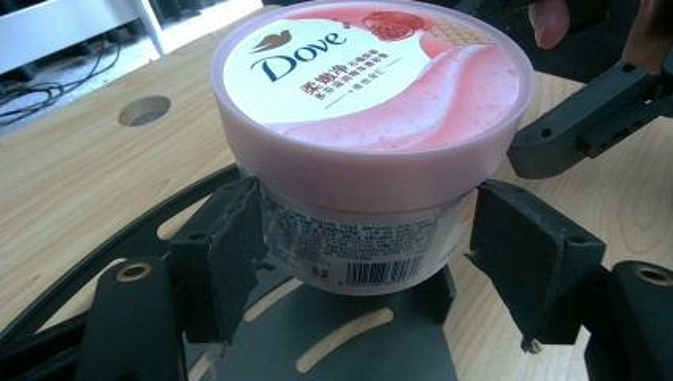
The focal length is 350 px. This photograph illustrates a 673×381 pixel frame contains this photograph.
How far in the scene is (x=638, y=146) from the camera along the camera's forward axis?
252 mm

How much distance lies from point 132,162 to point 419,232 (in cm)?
27.2

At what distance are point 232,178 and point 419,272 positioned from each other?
0.464 feet

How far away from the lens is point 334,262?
0.10 meters

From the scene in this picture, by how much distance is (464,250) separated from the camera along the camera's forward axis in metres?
0.20

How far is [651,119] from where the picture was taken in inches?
3.98

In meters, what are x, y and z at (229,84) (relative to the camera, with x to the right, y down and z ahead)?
(-0.027, -0.026, 0.085)

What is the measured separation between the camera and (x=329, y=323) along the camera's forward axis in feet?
0.59

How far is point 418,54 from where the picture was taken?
95mm

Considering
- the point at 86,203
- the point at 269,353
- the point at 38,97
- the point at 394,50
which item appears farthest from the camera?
the point at 38,97

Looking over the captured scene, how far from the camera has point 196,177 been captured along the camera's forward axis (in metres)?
0.26

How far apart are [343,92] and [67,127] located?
0.35 metres

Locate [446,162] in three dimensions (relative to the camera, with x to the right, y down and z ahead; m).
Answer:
(0.023, -0.006, 0.072)

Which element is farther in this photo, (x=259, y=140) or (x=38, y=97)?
(x=38, y=97)

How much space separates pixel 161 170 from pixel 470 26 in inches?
9.77

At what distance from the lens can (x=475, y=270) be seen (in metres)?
0.20

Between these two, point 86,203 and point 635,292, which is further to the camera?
point 86,203
